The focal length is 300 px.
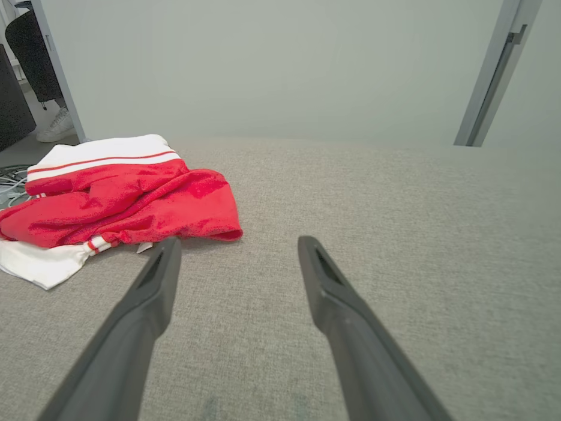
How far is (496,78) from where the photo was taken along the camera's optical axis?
24.61 inches

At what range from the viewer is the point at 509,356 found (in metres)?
0.178

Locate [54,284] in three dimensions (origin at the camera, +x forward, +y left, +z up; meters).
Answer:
(0.209, 0.173, -0.057)

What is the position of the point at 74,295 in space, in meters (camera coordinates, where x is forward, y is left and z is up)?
(0.206, 0.153, -0.064)

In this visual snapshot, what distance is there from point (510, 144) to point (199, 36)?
0.722m

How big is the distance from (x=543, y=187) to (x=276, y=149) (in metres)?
0.298

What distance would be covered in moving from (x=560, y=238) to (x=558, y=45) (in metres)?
0.543

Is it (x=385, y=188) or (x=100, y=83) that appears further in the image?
(x=100, y=83)

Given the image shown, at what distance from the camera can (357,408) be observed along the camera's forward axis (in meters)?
0.064

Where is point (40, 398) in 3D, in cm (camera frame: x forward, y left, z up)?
(15.4, 13.7, -10.9)

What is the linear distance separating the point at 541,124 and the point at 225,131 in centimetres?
69.3

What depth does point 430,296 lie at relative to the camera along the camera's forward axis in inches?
8.17

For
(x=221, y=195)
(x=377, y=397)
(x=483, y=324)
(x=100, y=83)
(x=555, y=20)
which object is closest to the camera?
(x=377, y=397)

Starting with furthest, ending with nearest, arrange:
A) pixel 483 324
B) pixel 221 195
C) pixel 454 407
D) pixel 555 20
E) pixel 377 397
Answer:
pixel 555 20 → pixel 221 195 → pixel 483 324 → pixel 454 407 → pixel 377 397

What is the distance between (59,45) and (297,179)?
0.729 meters

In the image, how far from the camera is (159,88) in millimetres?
683

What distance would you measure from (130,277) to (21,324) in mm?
79

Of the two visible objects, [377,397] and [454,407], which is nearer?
[377,397]

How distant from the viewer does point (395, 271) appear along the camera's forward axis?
223 millimetres

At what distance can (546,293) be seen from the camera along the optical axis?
21.0 cm

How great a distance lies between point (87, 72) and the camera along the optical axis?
67.5 cm

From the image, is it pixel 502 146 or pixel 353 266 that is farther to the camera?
pixel 502 146

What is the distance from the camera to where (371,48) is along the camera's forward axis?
1.969 ft
